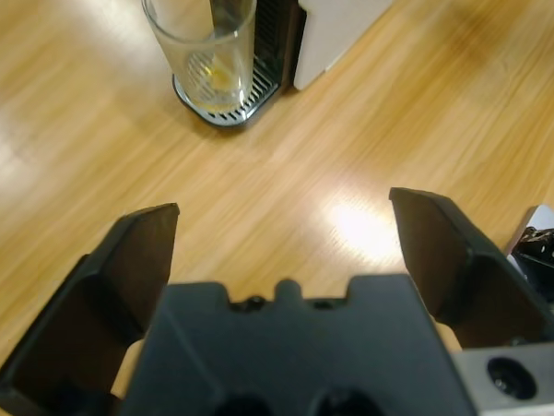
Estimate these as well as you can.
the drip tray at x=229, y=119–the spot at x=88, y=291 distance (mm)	213
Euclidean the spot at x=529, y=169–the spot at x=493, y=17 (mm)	199
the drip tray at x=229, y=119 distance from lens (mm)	257
